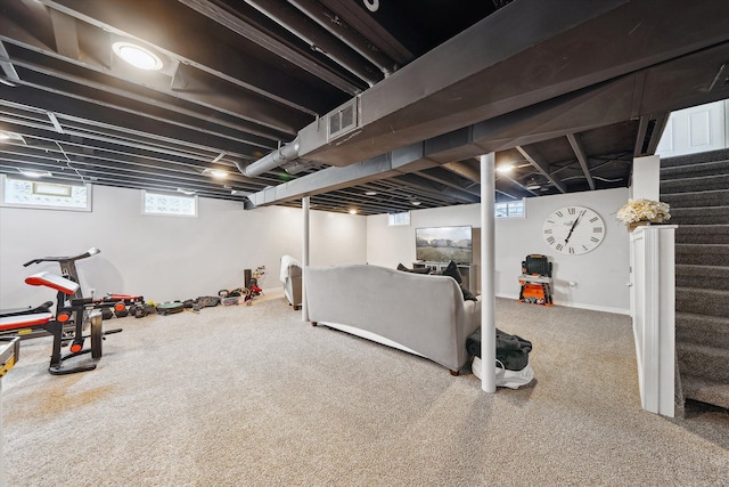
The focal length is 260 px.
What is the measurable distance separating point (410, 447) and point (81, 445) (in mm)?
2107

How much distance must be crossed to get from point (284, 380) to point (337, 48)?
8.58ft

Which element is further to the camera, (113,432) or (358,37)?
(113,432)

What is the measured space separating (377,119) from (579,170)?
13.2ft

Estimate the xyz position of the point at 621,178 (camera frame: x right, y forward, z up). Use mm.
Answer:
(4287, 4316, 1084)

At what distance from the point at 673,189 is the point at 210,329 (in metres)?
6.55

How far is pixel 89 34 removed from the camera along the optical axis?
4.67ft

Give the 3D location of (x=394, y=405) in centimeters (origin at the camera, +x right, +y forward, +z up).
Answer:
(24, 204, -127)

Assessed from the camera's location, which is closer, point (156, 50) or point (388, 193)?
point (156, 50)

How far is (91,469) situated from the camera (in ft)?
4.88

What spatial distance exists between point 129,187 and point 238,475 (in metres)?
5.57

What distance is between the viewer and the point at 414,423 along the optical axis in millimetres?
1838

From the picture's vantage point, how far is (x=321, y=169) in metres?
3.76

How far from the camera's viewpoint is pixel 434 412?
1.96 meters

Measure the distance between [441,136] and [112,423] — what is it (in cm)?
332

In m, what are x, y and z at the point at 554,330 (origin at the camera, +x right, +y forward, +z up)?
(2.69, 3.67, -1.23)

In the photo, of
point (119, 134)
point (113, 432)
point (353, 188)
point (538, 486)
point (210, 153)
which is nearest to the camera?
point (538, 486)

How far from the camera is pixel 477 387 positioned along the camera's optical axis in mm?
2273

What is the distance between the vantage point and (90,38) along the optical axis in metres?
1.43

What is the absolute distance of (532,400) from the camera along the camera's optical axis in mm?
2064

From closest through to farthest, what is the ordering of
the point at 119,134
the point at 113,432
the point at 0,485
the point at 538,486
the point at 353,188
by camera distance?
the point at 0,485 < the point at 538,486 < the point at 113,432 < the point at 119,134 < the point at 353,188

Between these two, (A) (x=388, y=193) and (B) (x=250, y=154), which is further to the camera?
(A) (x=388, y=193)

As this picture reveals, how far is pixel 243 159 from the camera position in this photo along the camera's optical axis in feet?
11.0
